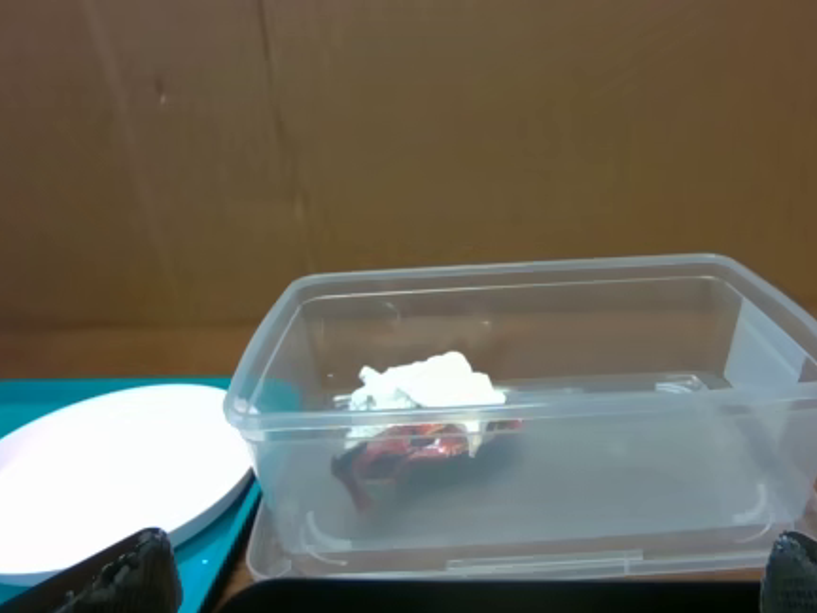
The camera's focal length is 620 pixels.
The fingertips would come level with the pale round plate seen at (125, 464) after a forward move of 26.4 cm.
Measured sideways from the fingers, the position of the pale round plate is 23.1 cm left.
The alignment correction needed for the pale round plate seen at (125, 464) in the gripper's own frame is 23.1 cm left and 17.6 cm down.
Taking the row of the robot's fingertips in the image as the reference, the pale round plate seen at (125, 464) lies above it.
